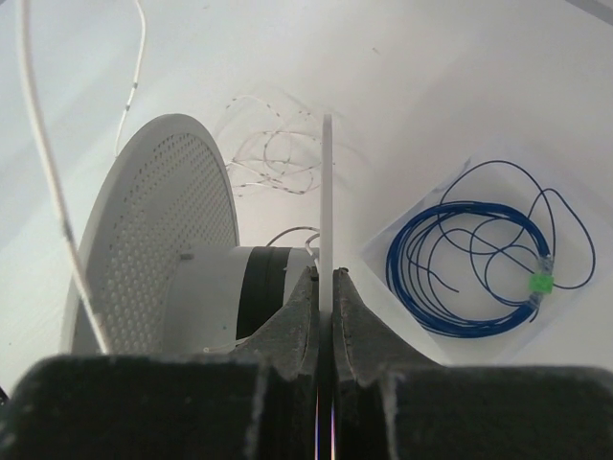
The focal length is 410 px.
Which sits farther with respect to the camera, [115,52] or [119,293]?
[115,52]

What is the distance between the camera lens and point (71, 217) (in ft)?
1.539

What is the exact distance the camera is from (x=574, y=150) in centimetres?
39.2

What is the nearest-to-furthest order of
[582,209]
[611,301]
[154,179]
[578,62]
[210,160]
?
[154,179]
[210,160]
[611,301]
[582,209]
[578,62]

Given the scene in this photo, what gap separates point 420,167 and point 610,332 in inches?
8.89

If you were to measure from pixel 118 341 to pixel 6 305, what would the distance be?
0.420 meters

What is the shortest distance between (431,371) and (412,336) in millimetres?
360

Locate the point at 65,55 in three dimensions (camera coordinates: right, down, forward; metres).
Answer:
(-0.303, -0.221, 0.535)

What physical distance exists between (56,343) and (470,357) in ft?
1.330

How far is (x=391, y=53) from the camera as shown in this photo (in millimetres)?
457

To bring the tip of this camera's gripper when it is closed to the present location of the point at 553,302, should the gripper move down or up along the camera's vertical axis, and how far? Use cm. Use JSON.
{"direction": "down", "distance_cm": 4.8}

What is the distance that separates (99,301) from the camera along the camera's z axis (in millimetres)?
115

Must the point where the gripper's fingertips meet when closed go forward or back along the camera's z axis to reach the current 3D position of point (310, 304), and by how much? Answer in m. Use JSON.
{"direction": "back", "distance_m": 0.043}

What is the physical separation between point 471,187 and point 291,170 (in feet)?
0.604

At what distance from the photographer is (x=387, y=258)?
38.9cm

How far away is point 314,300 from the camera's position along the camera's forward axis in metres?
0.110

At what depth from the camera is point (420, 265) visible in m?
0.381

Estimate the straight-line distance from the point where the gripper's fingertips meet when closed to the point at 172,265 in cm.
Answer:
6.1

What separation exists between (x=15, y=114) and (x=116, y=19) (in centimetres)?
17.1

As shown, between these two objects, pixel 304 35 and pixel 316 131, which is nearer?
pixel 316 131

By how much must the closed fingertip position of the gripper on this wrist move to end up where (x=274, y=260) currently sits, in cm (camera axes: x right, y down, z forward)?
(-2.0, -0.4, 2.3)

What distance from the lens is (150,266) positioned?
0.145m

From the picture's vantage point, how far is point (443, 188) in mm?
403

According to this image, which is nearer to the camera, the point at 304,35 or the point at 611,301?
the point at 611,301

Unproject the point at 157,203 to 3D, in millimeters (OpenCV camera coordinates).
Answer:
(-53, -9, 150)

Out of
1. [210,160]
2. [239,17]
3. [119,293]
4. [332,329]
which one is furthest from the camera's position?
[239,17]

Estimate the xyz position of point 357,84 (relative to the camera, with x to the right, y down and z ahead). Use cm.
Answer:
(5.7, -16.0, 45.2)
